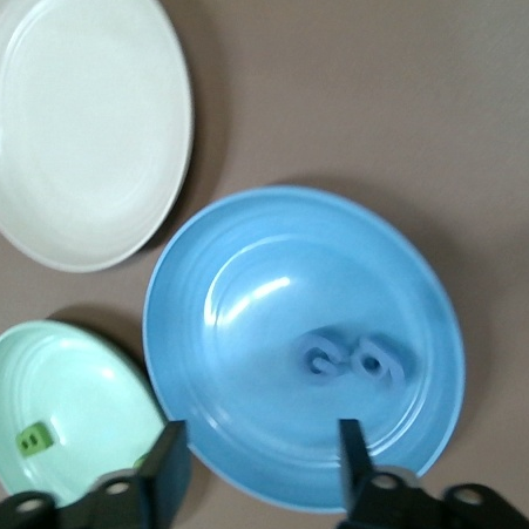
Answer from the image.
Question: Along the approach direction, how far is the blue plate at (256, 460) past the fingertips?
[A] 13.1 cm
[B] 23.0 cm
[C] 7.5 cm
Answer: A

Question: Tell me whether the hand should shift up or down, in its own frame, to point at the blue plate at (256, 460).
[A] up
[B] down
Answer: B

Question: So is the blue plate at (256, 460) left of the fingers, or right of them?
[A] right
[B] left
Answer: B

